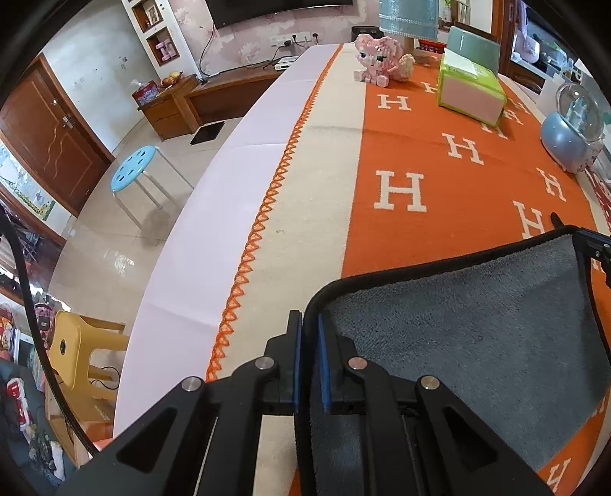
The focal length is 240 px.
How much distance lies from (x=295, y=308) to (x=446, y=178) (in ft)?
0.58

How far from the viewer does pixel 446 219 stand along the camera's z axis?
0.16 meters

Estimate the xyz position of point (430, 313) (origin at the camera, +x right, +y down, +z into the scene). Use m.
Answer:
(0.077, 0.033, 0.125)

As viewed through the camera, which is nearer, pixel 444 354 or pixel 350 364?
pixel 350 364

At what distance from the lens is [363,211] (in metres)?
0.18

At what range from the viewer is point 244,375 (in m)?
0.07

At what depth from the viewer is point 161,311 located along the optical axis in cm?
17.1

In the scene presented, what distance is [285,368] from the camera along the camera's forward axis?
76mm

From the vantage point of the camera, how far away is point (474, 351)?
4.22 inches

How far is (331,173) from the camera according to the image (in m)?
0.20

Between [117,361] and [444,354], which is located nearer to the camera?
[444,354]

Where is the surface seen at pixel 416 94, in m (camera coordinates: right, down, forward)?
(0.168, -0.246, 0.259)

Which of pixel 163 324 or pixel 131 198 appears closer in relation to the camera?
pixel 163 324

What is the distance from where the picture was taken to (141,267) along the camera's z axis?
46.26 inches

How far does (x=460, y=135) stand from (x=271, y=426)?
341mm

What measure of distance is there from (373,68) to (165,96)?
1.98 meters

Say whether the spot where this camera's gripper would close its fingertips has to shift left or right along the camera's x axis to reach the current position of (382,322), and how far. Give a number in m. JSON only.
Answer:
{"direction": "right", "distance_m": 0.046}

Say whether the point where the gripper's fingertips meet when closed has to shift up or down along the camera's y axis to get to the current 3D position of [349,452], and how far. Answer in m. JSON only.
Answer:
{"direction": "down", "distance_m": 0.067}

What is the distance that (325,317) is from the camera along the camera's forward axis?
0.11 meters

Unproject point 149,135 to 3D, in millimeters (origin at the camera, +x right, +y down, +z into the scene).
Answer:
(-1795, -1427, 2011)

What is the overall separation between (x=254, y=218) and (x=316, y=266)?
7.0cm

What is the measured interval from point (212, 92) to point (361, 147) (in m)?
1.94

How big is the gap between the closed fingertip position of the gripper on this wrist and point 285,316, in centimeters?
2.6

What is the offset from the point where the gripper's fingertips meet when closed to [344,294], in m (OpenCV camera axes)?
(0.024, -0.013, 0.008)

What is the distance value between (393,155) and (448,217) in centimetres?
8.4

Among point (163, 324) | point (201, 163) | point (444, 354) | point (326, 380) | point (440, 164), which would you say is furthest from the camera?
point (201, 163)

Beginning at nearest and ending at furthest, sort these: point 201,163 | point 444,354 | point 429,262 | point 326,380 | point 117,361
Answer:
1. point 326,380
2. point 444,354
3. point 429,262
4. point 117,361
5. point 201,163
